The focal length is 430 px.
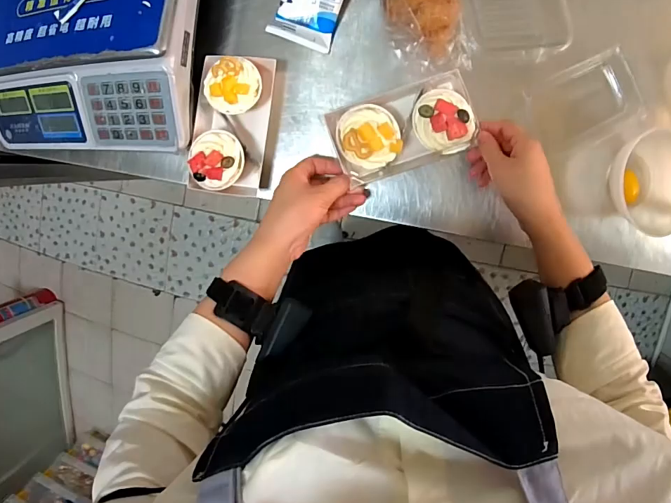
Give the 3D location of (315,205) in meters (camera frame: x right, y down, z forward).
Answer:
(-0.019, -0.044, 0.416)

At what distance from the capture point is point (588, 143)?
1.517ft

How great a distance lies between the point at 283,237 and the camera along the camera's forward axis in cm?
40.3

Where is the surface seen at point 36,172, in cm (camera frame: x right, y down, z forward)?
(-46.8, -11.5, 55.0)

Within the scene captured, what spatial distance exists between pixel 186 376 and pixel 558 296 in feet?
1.083

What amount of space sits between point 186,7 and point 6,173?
1.401 feet

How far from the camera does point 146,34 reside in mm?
362

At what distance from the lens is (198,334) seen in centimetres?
36.6

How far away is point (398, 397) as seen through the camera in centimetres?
21.2

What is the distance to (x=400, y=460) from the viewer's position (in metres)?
0.215

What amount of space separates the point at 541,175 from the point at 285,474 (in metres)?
0.337

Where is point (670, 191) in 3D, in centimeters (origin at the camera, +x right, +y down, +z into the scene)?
(41.1, -6.3, 40.8)

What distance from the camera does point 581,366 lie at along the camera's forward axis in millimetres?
334

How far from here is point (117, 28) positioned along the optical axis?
0.362m

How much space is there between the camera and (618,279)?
116.1cm
